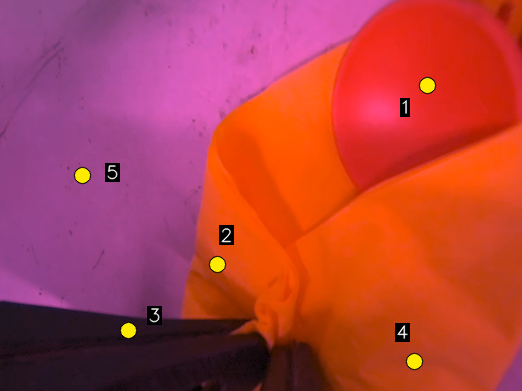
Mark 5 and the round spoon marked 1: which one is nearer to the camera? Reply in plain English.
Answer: Closer: the round spoon marked 1
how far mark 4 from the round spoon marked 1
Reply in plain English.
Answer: Straight line: 2.3 inches.
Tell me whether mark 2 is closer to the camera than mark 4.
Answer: nope
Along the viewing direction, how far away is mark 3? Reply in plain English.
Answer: I'd estimate 3.5 inches.
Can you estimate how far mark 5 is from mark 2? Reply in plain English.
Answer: About 3.5 inches apart.
